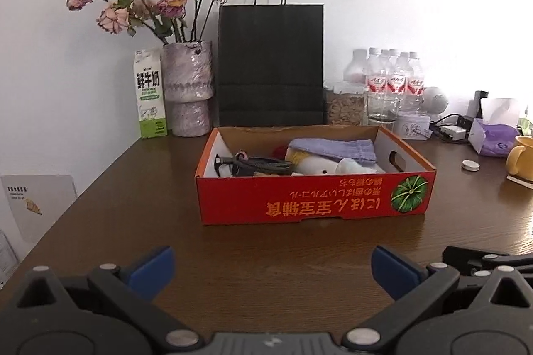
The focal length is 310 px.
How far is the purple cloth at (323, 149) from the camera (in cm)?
53.3
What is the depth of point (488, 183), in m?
0.509
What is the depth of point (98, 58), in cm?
77.9
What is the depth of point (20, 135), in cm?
85.8
